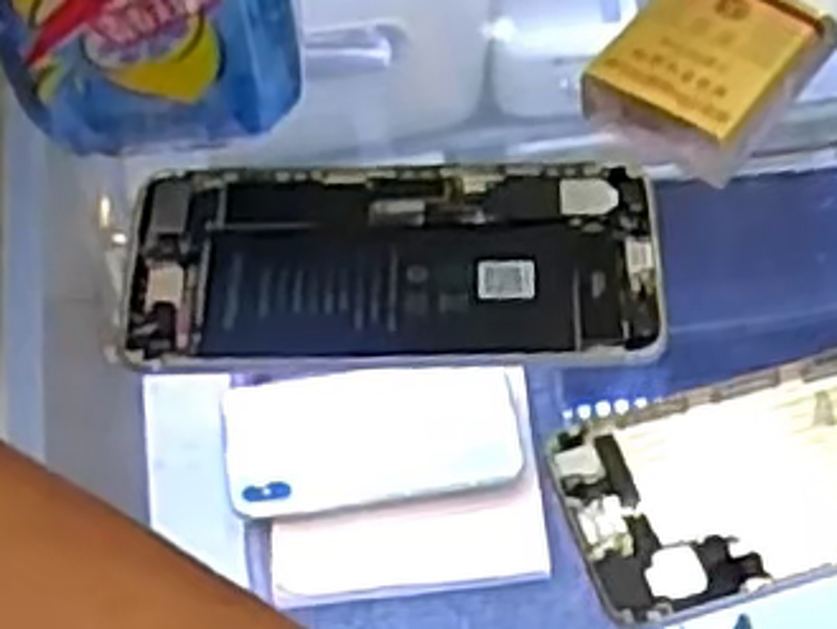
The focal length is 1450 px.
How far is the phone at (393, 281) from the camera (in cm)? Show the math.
Opposite edges: (128, 274), (660, 257)
Real span across the line of sight ≈ 16.0 cm
Span in pixels = sqrt((660 - 128)^2 + (274 - 257)^2) = 532 px
Depth = focal length * real span / span in pixels = 1450 * 16.0 / 532 = 43.6 cm
